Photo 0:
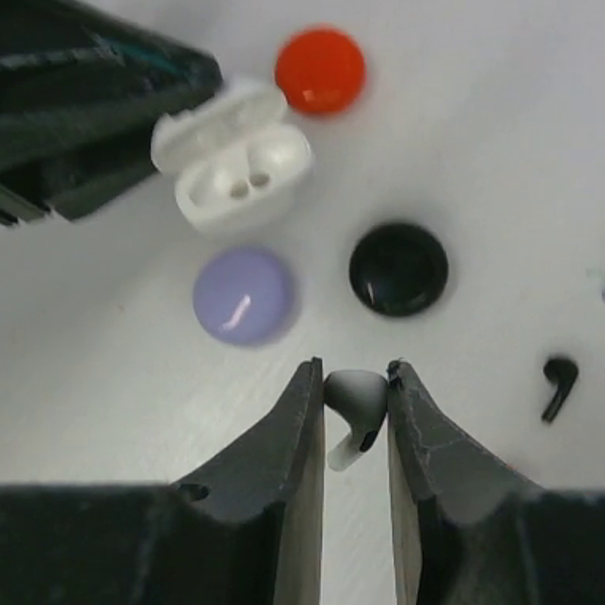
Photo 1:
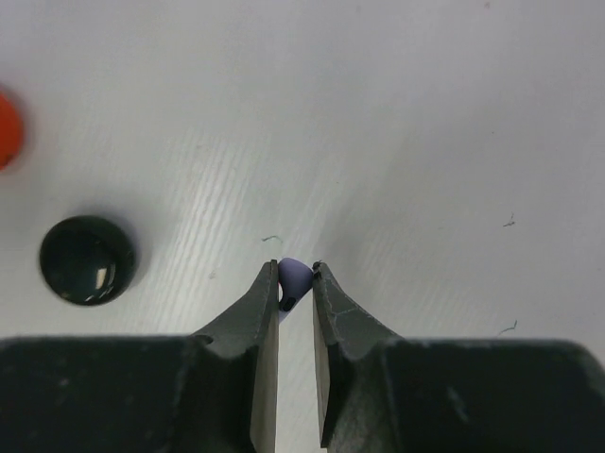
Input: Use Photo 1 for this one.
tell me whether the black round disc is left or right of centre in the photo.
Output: left
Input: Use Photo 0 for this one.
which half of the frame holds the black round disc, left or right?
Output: right
